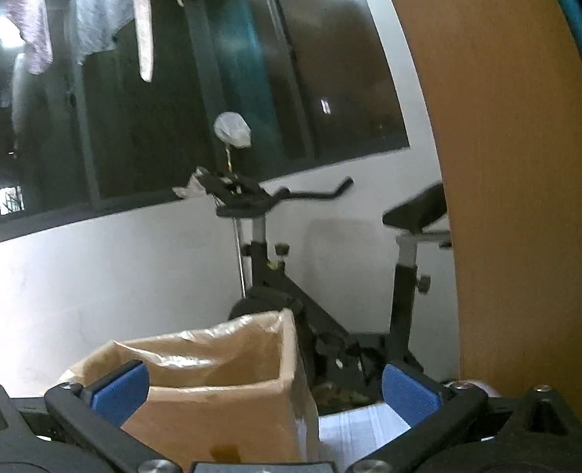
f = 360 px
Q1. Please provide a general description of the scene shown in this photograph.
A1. The photograph shows an indoor area with a black exercise bike standing against a pale wall beneath large, dark windows. An open cardboard box stands in front of it, and a tall brown panel occupies the right side. Parts of a gripper with blue pads are visible along the lower edge, and fabric hangs at the upper left.

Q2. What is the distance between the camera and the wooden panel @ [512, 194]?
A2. Around 0.52m.

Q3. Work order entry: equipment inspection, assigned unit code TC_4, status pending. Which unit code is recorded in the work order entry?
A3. The unit code is TC_4.

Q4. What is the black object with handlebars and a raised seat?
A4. It is an exercise bike.

